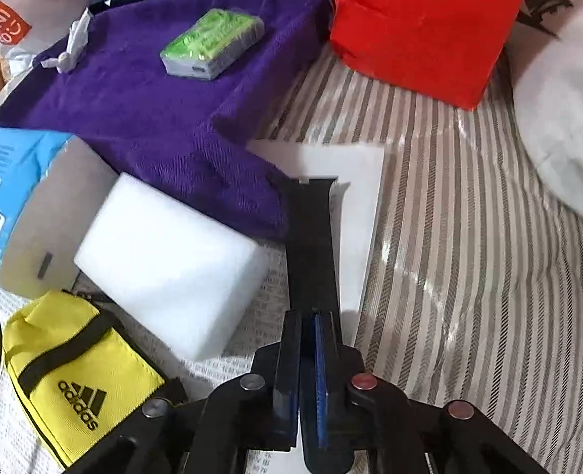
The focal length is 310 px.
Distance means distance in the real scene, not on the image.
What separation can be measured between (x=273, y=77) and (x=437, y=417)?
0.182m

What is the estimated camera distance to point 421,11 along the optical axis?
13.2cm

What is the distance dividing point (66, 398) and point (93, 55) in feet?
1.197

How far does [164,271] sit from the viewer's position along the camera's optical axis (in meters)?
0.114

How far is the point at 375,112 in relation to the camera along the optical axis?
185 millimetres

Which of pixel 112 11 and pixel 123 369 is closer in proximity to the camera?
pixel 123 369

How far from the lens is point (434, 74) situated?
16.8 centimetres

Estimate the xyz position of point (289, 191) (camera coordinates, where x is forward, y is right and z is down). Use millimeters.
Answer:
(143, -1, -21)

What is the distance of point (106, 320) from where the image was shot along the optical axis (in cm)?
12.5

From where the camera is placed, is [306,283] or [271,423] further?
[306,283]

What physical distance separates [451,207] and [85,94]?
325 millimetres

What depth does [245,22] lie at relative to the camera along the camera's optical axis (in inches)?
8.05

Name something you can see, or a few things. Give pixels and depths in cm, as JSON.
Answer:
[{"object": "yellow fabric pouch", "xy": [74, 367], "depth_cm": 10.3}, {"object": "flat black strap", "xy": [311, 241], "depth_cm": 13.9}, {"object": "white sheet", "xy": [362, 180], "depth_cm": 15.4}, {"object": "smooth white foam block", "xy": [175, 262], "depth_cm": 11.4}]

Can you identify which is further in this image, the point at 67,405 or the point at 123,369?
the point at 123,369

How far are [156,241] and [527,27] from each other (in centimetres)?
28.9

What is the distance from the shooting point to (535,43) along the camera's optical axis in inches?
5.35

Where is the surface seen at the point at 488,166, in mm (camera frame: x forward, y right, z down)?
(160, 120, -44)

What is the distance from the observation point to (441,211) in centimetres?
15.0
